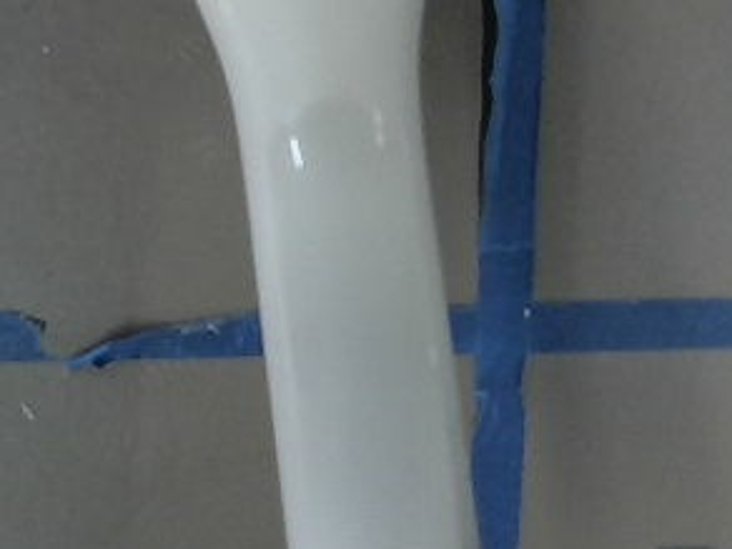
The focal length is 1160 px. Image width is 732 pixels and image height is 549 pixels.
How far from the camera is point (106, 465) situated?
0.22 m

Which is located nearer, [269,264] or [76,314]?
[269,264]

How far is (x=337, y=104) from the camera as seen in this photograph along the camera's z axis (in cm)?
13.8

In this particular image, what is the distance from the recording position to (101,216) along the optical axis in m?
0.20

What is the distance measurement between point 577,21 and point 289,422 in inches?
3.73

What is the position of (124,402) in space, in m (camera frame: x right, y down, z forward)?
(-0.045, 0.024, 0.214)

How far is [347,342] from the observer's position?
5.48 inches

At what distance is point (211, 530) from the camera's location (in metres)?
0.23

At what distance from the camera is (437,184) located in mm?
206

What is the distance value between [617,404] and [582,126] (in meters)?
0.05

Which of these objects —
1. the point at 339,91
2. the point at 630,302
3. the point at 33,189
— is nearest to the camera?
the point at 339,91

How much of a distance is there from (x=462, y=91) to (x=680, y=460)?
0.274ft

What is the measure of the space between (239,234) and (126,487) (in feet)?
0.18

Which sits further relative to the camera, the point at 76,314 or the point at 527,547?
the point at 527,547

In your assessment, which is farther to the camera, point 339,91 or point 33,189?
point 33,189

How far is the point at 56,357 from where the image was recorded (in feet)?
0.69

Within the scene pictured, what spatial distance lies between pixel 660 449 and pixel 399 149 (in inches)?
4.45

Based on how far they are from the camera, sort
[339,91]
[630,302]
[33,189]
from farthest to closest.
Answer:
[630,302], [33,189], [339,91]

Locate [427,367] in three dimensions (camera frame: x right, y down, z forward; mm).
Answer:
(7, 11, 142)

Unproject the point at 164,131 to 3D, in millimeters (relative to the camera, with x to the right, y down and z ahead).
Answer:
(-35, -25, 197)

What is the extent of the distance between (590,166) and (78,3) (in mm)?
93

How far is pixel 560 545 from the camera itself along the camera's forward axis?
0.771ft

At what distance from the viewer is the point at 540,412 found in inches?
8.83
